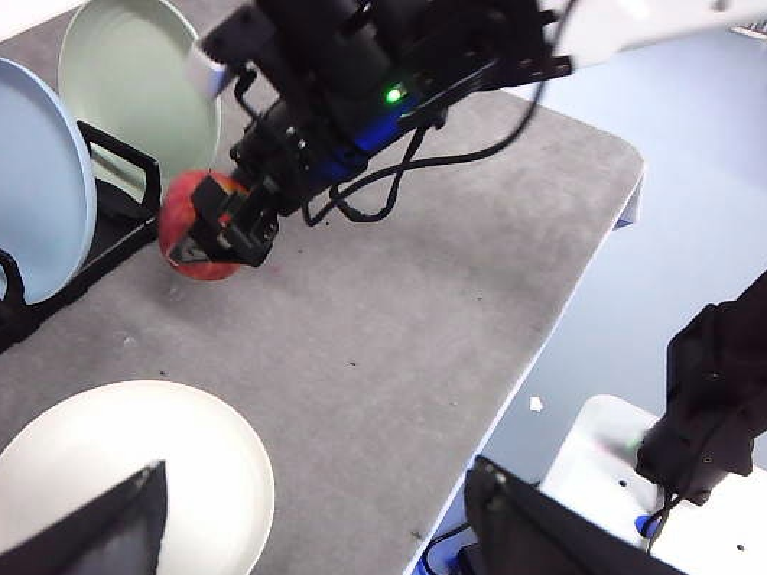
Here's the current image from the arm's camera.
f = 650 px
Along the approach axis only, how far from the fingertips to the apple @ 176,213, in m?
The apple @ 176,213: 0.370 metres.

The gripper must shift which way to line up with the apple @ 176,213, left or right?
Looks like left.

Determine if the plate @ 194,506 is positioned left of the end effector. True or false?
True.

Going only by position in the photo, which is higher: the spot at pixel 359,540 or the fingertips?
In the photo, the fingertips appear higher than the spot at pixel 359,540.

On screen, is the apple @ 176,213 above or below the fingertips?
In the shot, the apple @ 176,213 is above the fingertips.

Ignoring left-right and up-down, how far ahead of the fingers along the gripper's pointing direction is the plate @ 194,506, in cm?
Roughly 29.6 centimetres ahead of the tips.

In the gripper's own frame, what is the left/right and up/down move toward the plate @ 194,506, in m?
It's 0.092 metres left and 0.206 metres down in the gripper's frame.

